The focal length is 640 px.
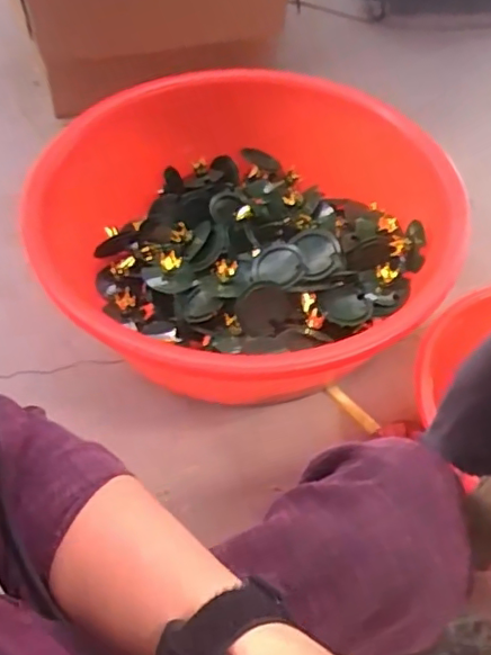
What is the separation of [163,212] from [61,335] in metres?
0.240

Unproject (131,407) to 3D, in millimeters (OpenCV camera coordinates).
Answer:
(-155, 109, 868)

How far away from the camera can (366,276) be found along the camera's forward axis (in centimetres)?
91.7

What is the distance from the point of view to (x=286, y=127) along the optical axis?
3.279 feet

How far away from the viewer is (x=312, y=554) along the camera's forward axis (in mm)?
369

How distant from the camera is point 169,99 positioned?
3.164ft

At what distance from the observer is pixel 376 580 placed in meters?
0.359

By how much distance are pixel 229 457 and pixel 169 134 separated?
0.509 m

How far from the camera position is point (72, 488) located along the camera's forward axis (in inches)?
12.31

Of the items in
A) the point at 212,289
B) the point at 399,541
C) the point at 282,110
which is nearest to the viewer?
the point at 399,541

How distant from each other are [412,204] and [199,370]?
0.530 m

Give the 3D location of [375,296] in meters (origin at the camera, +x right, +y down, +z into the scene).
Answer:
(0.188, -0.045, 0.923)

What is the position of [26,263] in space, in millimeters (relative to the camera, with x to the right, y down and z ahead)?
(-347, -101, 1011)

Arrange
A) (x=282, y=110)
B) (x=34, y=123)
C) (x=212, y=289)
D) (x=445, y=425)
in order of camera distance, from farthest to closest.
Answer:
(x=34, y=123), (x=282, y=110), (x=212, y=289), (x=445, y=425)

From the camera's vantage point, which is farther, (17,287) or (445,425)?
(17,287)

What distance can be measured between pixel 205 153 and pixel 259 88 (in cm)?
13.2

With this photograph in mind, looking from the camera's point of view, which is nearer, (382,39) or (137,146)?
(137,146)

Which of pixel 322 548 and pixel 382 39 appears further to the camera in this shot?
pixel 382 39

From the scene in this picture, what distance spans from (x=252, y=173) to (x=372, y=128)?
0.671 feet

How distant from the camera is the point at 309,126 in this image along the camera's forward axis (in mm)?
989

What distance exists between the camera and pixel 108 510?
305 millimetres

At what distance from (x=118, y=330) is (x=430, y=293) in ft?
1.187

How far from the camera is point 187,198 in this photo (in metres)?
0.979
